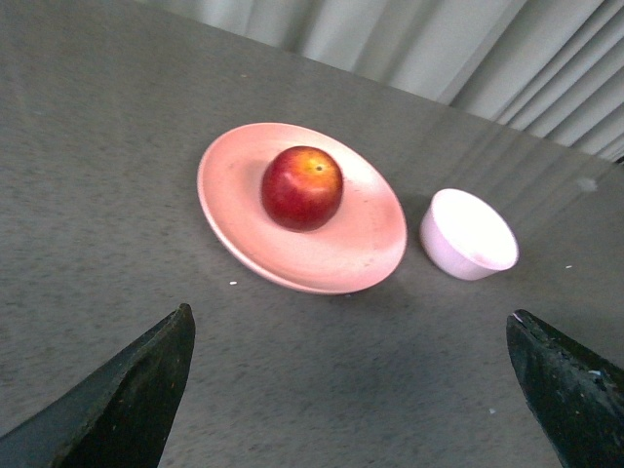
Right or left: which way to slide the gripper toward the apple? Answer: left
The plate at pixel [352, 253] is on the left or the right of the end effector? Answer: right
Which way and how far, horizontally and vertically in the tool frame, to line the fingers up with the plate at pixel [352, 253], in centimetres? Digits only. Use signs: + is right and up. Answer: 3.3, -14.2
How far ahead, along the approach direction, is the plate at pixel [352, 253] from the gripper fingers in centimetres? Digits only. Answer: 26.1
